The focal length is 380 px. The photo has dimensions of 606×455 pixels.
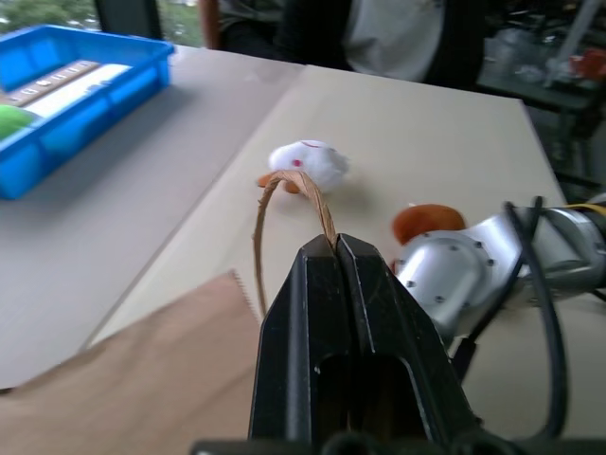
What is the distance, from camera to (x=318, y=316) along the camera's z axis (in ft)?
0.208

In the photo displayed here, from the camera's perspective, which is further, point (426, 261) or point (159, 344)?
point (159, 344)

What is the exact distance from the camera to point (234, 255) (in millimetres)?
324

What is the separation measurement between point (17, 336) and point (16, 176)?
0.173 meters

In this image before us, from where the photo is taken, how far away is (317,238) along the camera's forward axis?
3.70 inches

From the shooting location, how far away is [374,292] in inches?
2.66

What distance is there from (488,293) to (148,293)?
9.33 inches

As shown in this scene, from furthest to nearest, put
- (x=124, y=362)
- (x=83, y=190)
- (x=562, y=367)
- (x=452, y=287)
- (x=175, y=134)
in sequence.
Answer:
(x=175, y=134) > (x=83, y=190) > (x=124, y=362) > (x=452, y=287) > (x=562, y=367)

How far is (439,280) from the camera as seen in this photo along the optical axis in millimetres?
208

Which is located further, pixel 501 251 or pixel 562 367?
pixel 501 251

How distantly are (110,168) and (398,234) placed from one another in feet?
1.024

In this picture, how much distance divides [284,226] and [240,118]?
8.90 inches

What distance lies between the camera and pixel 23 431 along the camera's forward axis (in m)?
0.212

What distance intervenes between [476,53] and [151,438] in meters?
1.004

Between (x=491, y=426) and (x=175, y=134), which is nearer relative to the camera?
(x=491, y=426)

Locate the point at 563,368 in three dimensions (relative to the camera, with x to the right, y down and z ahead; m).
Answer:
(0.110, 0.058, 0.153)

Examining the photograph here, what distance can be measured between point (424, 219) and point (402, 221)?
0.064 ft

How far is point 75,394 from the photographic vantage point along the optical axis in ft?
0.751

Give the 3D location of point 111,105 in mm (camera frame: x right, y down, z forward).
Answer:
(-230, -152, 458)

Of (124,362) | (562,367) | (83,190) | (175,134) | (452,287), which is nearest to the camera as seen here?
(562,367)

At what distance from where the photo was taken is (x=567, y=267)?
0.202m

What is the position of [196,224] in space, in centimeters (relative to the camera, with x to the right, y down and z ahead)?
(-9.6, -0.5, 35.1)

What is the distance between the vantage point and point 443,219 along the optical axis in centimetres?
31.7
